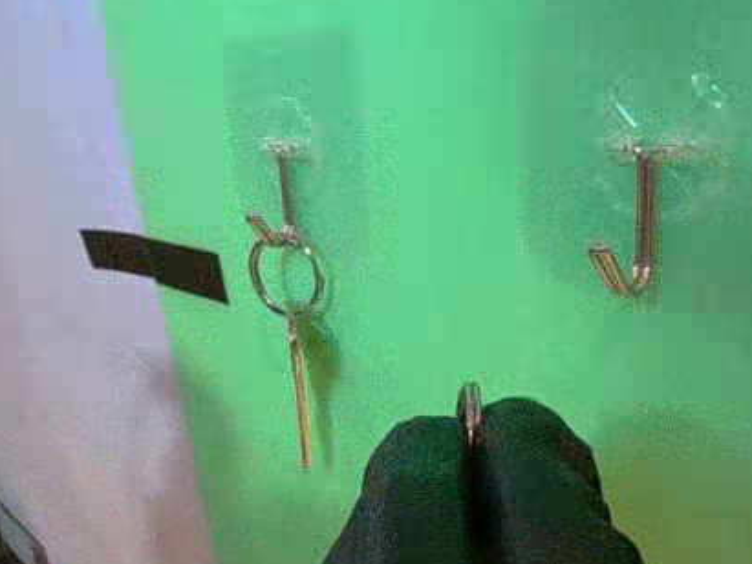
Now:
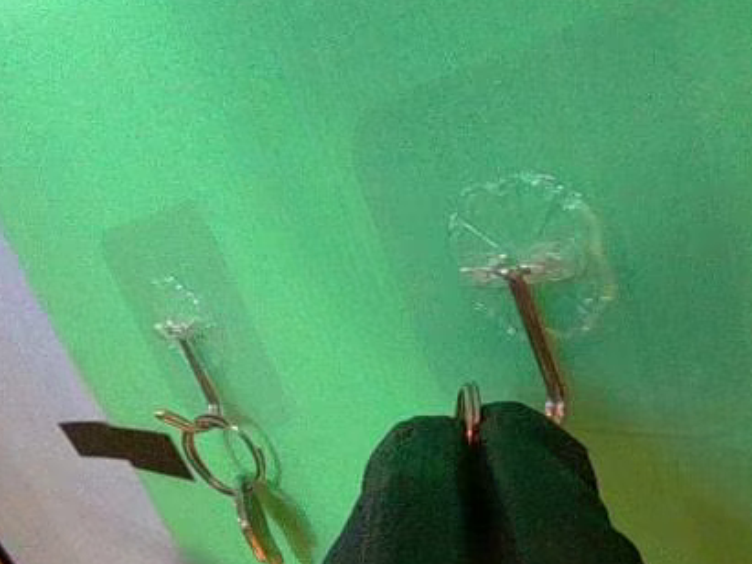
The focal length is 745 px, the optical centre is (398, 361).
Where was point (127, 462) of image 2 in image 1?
[149, 278]
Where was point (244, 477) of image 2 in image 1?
[297, 300]
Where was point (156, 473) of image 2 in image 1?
[182, 292]
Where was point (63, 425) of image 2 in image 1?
[84, 232]
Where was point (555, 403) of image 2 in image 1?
[641, 268]
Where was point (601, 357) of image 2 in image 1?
[693, 237]
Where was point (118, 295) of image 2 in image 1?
[218, 107]
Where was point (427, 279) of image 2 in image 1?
[560, 143]
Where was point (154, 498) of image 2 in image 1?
[166, 320]
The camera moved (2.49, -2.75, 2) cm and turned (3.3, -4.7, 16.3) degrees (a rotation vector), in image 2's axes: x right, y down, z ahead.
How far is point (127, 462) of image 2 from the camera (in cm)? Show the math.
Same point in image 1: (149, 278)
Lens distortion: small
Without the rotation = (149, 278) rotated by (-3.3, 4.7, -16.3) degrees = (208, 385)
Parallax in x = 208 - 127 = 81 px
Pixels from centre = 208 - 398 = -190 px
Depth = (focal length * move right - pixels from centre * move ahead) / parallax = (745 * 2.49 - (-190) * 2) / 81 = (1855.05 - (-380)) / 81 = 2235.05 / 81 = 27.6 cm
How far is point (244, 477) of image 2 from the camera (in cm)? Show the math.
Same point in image 1: (297, 300)
Lens distortion: small
Without the rotation = (297, 300) rotated by (-3.3, 4.7, -16.3) degrees = (351, 365)
Parallax in y = 365 - 477 = -112 px
Pixels from centre = 365 - 361 = 4 px
Depth = (focal length * move down - pixels from centre * move ahead) / parallax = (745 * (-2.75) - 4 * 2) / (-112) = (-2048.75 - 8) / (-112) = -2056.75 / (-112) = 18.4 cm
